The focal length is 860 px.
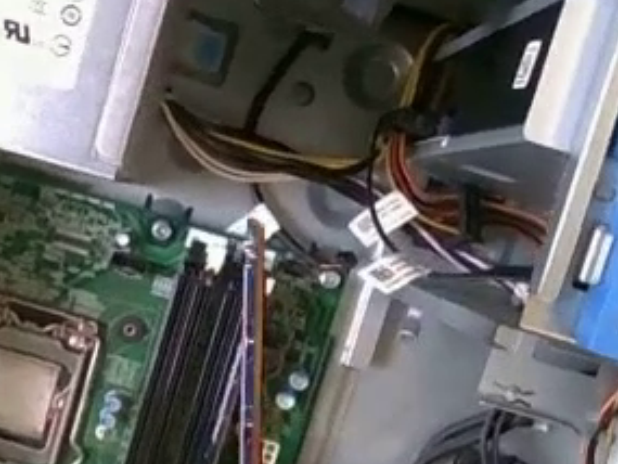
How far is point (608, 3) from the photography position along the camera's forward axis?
0.725 ft

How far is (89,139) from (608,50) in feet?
0.41

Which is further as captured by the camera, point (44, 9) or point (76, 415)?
point (76, 415)

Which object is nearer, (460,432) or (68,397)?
(68,397)

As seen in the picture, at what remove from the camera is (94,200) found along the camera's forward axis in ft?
1.13

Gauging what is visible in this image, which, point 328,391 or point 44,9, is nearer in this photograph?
point 44,9

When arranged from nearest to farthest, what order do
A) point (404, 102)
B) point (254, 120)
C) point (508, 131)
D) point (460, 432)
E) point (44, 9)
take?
point (44, 9), point (508, 131), point (404, 102), point (254, 120), point (460, 432)

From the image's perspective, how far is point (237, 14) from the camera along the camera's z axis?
35.9cm

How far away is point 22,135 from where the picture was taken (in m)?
0.20

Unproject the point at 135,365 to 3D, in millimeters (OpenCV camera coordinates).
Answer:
(-73, 56, 351)

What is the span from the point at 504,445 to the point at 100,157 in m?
0.26

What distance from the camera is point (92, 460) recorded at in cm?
35.0

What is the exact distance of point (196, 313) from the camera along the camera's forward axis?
1.140ft

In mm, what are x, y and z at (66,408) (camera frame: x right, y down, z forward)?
(-101, 73, 343)

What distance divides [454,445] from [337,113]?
0.15 meters

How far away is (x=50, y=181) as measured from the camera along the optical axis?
13.62 inches

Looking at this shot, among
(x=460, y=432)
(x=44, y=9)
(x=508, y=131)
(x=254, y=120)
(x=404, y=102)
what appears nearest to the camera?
(x=44, y=9)

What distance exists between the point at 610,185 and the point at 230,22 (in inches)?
7.40

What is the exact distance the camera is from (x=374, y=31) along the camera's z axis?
1.207 ft

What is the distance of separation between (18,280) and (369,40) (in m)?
0.18

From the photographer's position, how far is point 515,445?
0.40 metres

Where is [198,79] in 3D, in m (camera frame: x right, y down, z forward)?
(-0.046, -0.063, 0.357)

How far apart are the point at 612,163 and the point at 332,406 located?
7.57 inches
